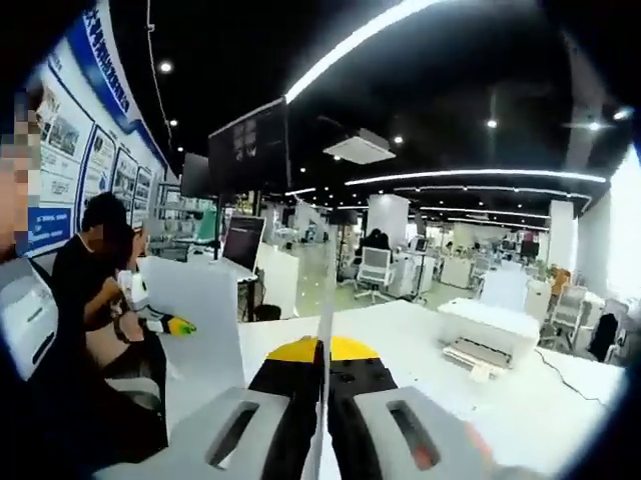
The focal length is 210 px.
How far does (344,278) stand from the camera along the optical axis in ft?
14.161

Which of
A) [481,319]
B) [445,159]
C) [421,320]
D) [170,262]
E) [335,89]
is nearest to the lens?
[170,262]

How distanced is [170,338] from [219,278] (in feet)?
0.628

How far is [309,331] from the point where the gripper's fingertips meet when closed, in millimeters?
637

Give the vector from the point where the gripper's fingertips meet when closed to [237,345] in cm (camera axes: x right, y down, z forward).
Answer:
(-12.7, 8.9, 12.7)

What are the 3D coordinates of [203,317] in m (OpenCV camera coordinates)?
(-0.167, 0.107, 0.255)

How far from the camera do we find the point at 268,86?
2.033m

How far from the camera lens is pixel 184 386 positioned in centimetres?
31.2

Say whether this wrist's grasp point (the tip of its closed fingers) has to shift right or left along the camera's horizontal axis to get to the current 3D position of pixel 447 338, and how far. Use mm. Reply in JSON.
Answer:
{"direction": "right", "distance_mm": 468}

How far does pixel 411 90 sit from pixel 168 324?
8.953 feet

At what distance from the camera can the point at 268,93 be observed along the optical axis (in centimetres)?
217.8

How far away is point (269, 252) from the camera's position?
7.524 ft

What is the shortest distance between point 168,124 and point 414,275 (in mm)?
5256

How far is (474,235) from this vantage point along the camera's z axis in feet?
16.017

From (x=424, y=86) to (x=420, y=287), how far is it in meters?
3.236

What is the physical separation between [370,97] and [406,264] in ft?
8.621

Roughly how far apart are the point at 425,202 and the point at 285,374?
6.764 m

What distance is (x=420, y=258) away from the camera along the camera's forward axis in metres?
3.537

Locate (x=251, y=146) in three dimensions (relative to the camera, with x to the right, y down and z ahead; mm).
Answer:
(-279, -390, 759)

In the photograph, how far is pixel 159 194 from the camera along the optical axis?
3.687 meters

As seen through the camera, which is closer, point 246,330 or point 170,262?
point 170,262

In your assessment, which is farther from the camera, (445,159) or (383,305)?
(445,159)

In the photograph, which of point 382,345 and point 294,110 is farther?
point 294,110

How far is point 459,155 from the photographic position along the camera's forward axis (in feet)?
9.588

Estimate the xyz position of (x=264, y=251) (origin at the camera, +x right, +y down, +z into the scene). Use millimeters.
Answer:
(-643, 101, 2369)

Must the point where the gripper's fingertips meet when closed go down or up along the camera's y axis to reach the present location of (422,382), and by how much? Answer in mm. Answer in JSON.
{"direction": "down", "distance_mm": 320}

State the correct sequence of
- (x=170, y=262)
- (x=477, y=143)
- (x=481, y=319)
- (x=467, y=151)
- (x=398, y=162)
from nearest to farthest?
(x=170, y=262) → (x=481, y=319) → (x=477, y=143) → (x=467, y=151) → (x=398, y=162)
